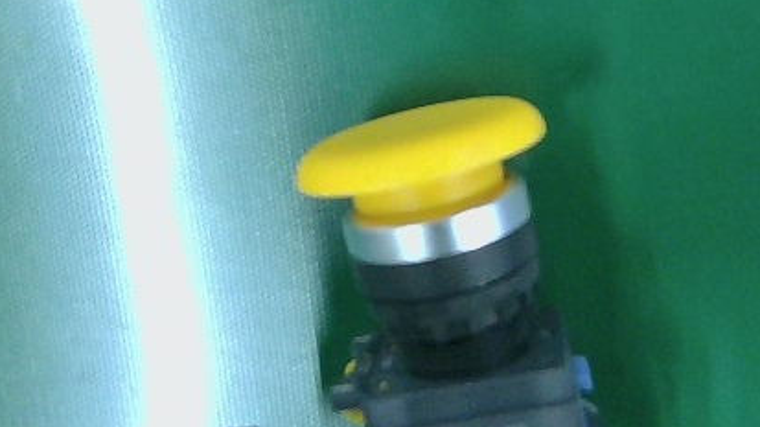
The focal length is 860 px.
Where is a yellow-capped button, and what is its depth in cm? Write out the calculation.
Location: (427, 162)
Endpoints: (307, 193), (543, 134)
Size in pixels = sqrt((543 - 307)^2 + (193 - 134)^2) = 243 px
Actual size: about 3.9 cm
Depth = focal length * actual size / size in pixels = 860 * 3.9 / 243 = 13.8 cm
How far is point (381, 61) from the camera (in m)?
0.15
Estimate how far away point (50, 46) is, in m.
0.15
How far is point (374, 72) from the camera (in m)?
0.15
